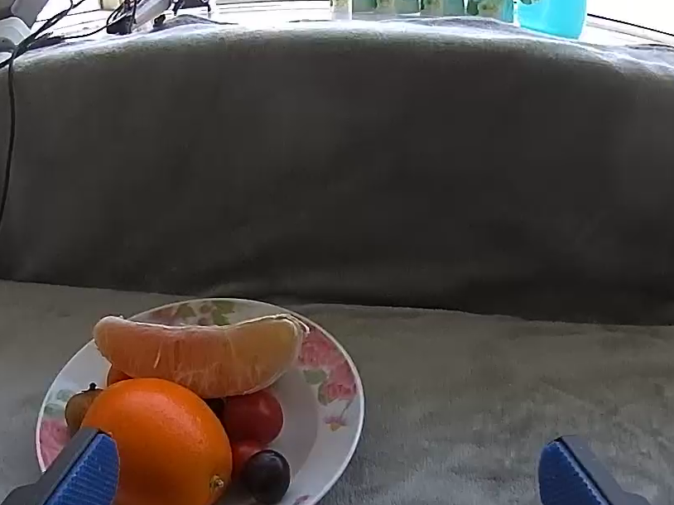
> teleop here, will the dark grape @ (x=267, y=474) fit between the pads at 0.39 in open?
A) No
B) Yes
A
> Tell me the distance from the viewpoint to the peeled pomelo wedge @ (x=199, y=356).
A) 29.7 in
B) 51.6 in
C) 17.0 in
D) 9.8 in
D
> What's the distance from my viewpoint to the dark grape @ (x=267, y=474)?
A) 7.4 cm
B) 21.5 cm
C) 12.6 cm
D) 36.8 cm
B
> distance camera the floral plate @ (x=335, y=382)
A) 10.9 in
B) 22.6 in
A
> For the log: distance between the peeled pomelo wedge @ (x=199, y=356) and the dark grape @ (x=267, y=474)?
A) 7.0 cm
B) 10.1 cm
A
